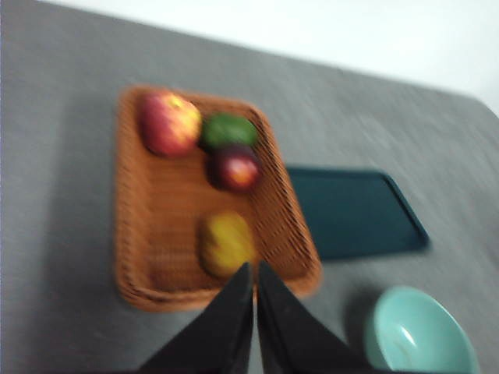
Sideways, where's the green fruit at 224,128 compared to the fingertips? Left 42 mm.
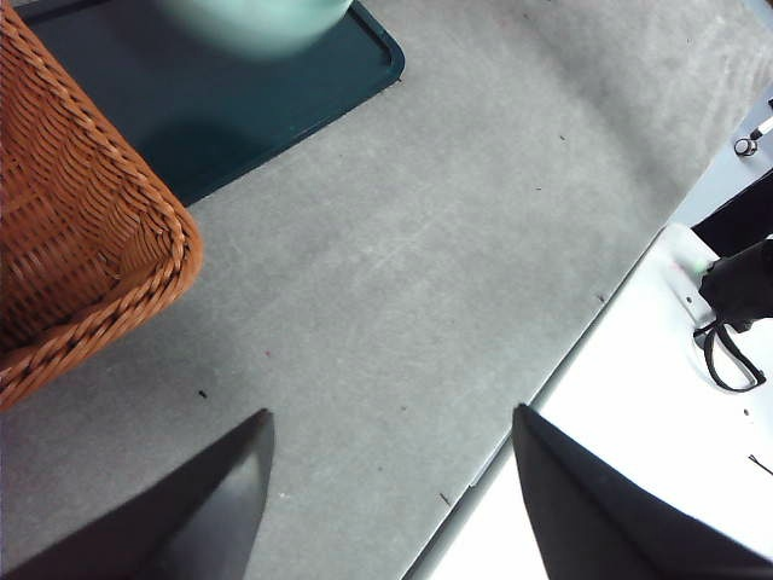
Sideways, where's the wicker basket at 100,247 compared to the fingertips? Left 163 mm.
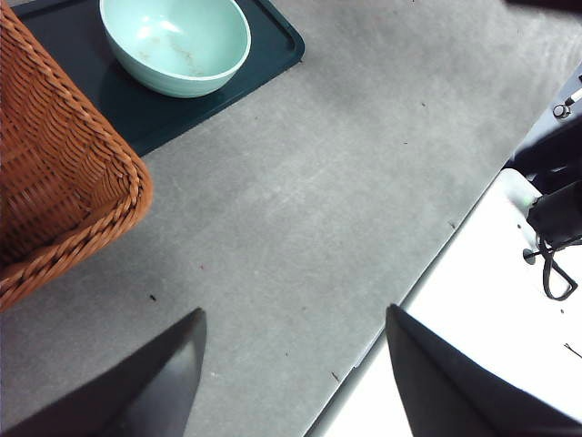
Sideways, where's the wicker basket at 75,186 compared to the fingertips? Left 163 mm.
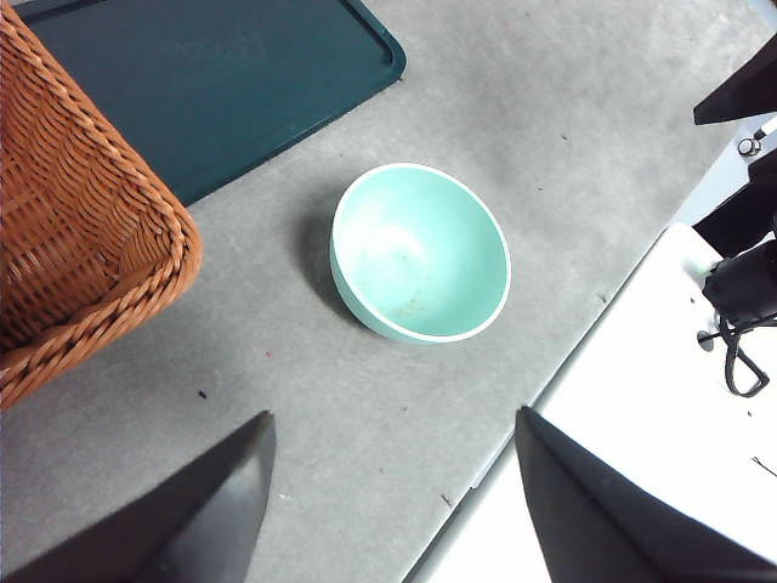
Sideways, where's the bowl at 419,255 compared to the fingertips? Right 15 mm.
